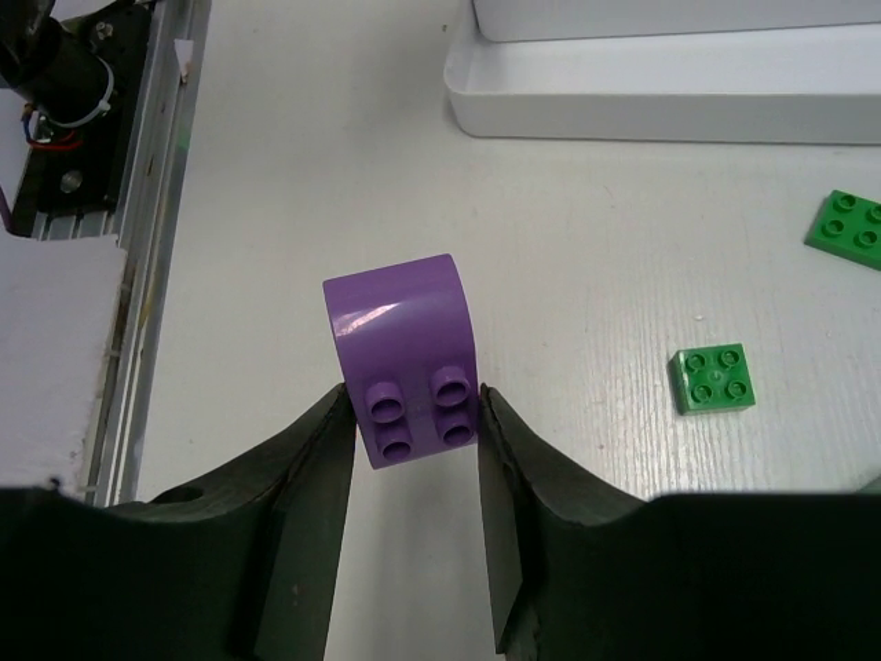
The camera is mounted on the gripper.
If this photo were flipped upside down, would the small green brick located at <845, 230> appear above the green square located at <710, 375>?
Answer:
no
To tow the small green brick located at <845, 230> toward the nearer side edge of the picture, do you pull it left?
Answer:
no
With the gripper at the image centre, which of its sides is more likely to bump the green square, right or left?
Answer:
right
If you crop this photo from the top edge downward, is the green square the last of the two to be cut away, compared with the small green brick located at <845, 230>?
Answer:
yes
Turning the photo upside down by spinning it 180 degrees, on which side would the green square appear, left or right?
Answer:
left
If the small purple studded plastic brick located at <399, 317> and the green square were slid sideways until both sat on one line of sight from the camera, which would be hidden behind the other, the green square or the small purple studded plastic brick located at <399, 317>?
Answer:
the green square
